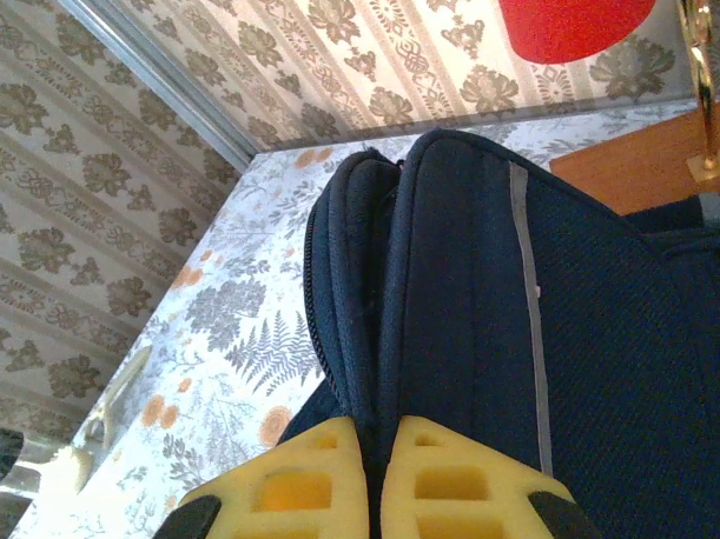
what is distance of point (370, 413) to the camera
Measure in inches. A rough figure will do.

3 inches

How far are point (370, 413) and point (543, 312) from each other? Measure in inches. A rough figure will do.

3 inches

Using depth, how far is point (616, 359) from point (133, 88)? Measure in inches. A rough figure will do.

31 inches

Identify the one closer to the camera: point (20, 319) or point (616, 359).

Point (616, 359)

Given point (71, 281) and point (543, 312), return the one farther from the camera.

Point (71, 281)

